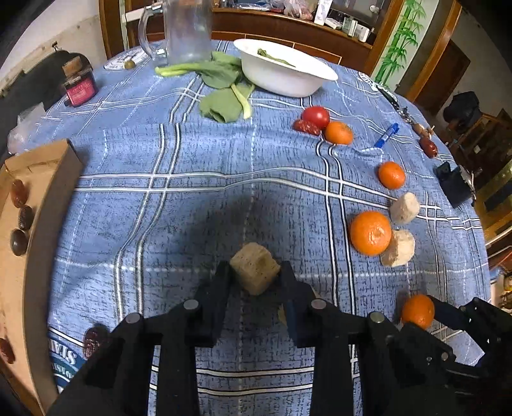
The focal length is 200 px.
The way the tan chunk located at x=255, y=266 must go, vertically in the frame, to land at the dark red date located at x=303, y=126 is up.
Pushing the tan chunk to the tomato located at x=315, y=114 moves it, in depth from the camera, farther
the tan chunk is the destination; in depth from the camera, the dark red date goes closer
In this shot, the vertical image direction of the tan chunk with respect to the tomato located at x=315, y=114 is down.
